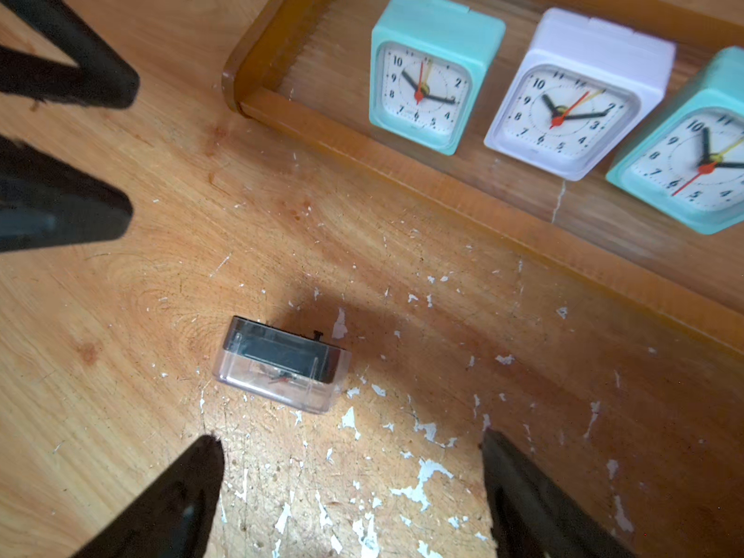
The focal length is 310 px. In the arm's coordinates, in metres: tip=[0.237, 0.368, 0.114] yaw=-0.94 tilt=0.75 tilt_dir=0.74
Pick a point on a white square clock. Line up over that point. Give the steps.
White square clock: pixel (594, 72)
Going straight down, the gripper lands at: (367, 410)
Gap right in the image ≈ 0.107 m
Gap up in the image ≈ 0.143 m
Image right, in the arm's axes = (cos(yaw), sin(yaw)) = (cos(-0.94), sin(-0.94)) = (0.590, -0.808)
Image up, in the arm's axes = (-sin(yaw), cos(yaw)) = (0.808, 0.590)
Move = gap right × image right + gap up × image up = 0.107 × (0.590, -0.808) + 0.143 × (0.808, 0.590) = (0.179, -0.002) m
Goal = tip + move = (0.237, 0.368) + (0.179, -0.002) = (0.416, 0.366) m
Length of the move = √(0.179² + (-0.002)²) = 0.179 m
Lined up to begin with (within 0.02 m)? 0.179 ≥ 0.02, so no
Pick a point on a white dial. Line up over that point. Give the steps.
White dial: pixel (426, 84)
Going straight down, the gripper lands at: (367, 410)
Gap right in the image ≈ 0.035 m
Gap up in the image ≈ 0.159 m
Image right, in the arm's axes = (cos(yaw), sin(yaw)) = (cos(-0.94), sin(-0.94)) = (0.590, -0.808)
Image up, in the arm's axes = (-sin(yaw), cos(yaw)) = (0.808, 0.590)
Move = gap right × image right + gap up × image up = 0.035 × (0.590, -0.808) + 0.159 × (0.808, 0.590) = (0.149, 0.066) m
Goal = tip + move = (0.237, 0.368) + (0.149, 0.066) = (0.386, 0.434) m
Length of the move = √(0.149² + 0.066²) = 0.163 m
Lined up to begin with (within 0.02 m)? 0.163 ≥ 0.02, so no
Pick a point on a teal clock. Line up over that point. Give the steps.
Teal clock: pixel (435, 41)
Going straight down, the gripper lands at: (367, 410)
Gap right in the image ≈ 0.038 m
Gap up in the image ≈ 0.163 m
Image right, in the arm's axes = (cos(yaw), sin(yaw)) = (cos(-0.94), sin(-0.94)) = (0.590, -0.808)
Image up, in the arm's axes = (-sin(yaw), cos(yaw)) = (0.808, 0.590)
Move = gap right × image right + gap up × image up = 0.038 × (0.590, -0.808) + 0.163 × (0.808, 0.590) = (0.154, 0.065) m
Goal = tip + move = (0.237, 0.368) + (0.154, 0.065) = (0.391, 0.433) m
Length of the move = √(0.154² + 0.065²) = 0.167 m
Lined up to begin with (within 0.02 m)? 0.167 ≥ 0.02, so no
